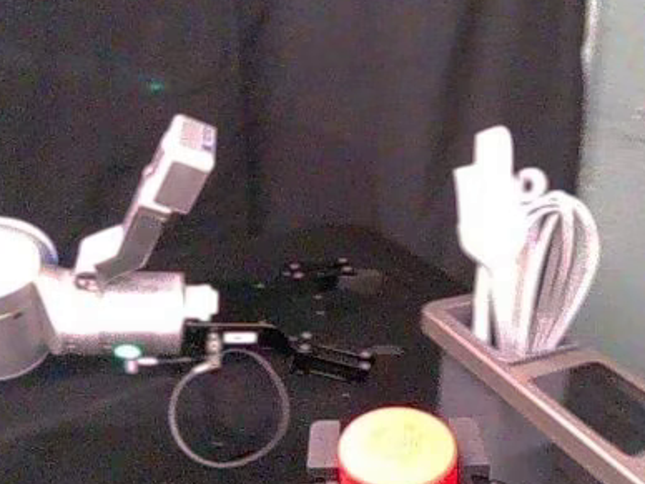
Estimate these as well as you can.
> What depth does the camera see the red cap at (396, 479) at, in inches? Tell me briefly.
Seen from the camera, the red cap at (396, 479) lies at a depth of 5.8 in.
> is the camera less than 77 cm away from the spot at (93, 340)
yes
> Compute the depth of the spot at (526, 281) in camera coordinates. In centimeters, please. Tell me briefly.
Looking through the camera, the spot at (526, 281) is about 33.9 cm away.
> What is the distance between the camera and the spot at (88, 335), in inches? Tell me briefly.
The estimated depth of the spot at (88, 335) from the camera is 16.6 in.
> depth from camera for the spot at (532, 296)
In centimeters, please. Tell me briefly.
The spot at (532, 296) is at a depth of 33.8 cm.
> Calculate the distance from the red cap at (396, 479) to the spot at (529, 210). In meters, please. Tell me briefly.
Straight-line distance, the red cap at (396, 479) to the spot at (529, 210): 0.204 m.
